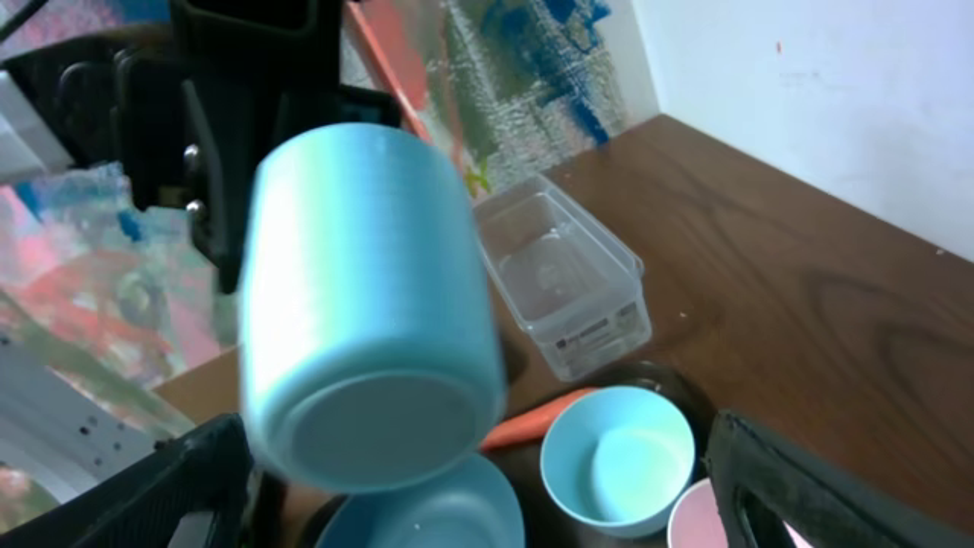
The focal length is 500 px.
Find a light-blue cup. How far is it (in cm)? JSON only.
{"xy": [373, 366], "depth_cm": 9.7}
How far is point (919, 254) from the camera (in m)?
0.453
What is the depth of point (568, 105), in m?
0.902
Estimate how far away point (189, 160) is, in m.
0.183
